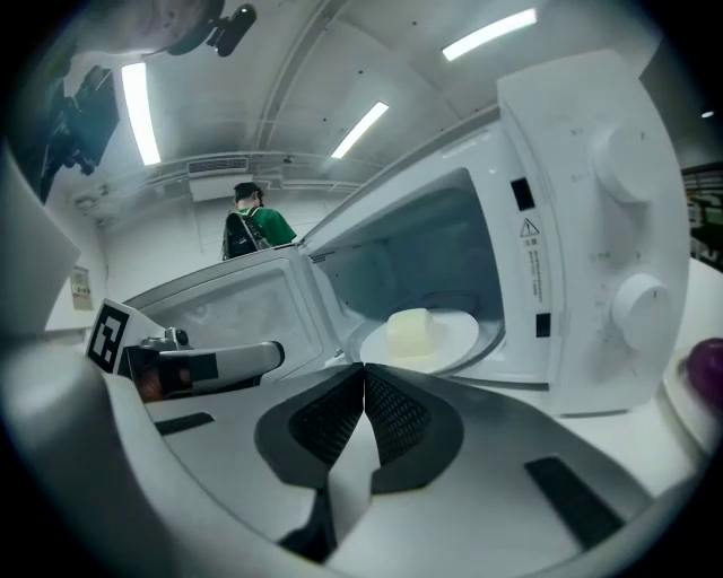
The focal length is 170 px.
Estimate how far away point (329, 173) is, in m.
3.466
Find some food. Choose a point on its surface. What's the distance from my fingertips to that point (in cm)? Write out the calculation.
Where the fingertips would meet: at (352, 361), depth ≈ 10.7 cm
Food: at (411, 335), depth ≈ 18.3 cm
Ahead = object depth - fingertip depth = 18.3 - 10.7 = 7.6 cm
Right of the fingertips ≈ 6.1 cm
Down from the fingertips ≈ 0.8 cm
Distance = sqrt(ahead^2 + right^2 + down^2) = sqrt(7.6^2 + 6.1^2 + 0.8^2) = 9.8 cm
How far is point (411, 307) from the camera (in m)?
0.368
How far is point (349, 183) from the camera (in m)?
3.801
